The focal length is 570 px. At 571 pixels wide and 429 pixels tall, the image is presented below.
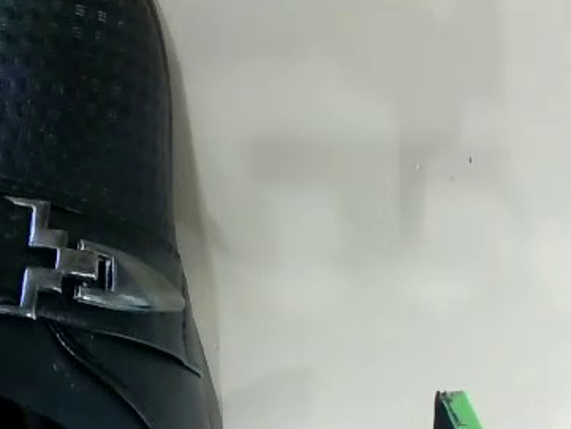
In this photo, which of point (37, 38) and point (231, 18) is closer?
point (37, 38)

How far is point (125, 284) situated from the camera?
0.111 metres

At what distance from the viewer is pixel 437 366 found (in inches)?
7.72

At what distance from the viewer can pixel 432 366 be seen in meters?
0.196

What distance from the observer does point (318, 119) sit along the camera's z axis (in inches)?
6.69

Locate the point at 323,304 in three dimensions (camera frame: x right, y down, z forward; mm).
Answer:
(13, 30, 187)

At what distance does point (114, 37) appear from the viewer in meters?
0.127

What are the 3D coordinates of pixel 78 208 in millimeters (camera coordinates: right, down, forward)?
(-42, -1, 112)

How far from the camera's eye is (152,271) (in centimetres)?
12.0

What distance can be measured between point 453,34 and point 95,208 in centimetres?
11.5

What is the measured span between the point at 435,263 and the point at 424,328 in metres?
0.024

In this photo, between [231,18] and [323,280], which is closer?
[231,18]

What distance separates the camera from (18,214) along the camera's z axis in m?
0.099

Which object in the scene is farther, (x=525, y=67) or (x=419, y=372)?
(x=419, y=372)

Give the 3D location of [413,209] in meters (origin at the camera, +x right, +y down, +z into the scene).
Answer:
(0.041, -0.002, 0.179)

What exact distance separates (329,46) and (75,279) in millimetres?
101

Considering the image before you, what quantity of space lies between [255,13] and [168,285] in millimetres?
84

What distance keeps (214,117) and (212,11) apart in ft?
0.104

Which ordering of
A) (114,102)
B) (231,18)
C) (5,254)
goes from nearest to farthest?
1. (5,254)
2. (114,102)
3. (231,18)

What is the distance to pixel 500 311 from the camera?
0.191 metres

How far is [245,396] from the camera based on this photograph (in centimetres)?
19.7

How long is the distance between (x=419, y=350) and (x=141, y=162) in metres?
0.118

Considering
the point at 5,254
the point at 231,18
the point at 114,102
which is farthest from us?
the point at 231,18
